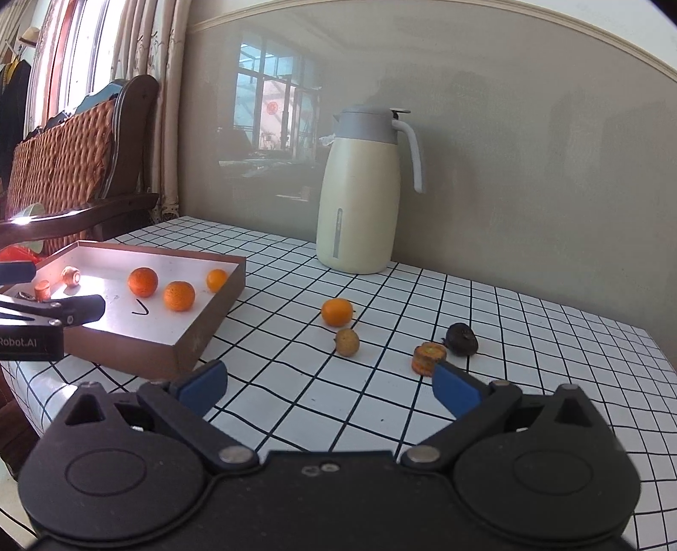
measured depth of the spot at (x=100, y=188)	25.1 inches
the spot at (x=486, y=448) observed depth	2.1 inches
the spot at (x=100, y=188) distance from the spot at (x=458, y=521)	36.2 inches
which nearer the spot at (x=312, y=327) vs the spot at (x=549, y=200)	The spot at (x=312, y=327)
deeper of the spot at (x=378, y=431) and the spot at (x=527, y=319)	The spot at (x=527, y=319)
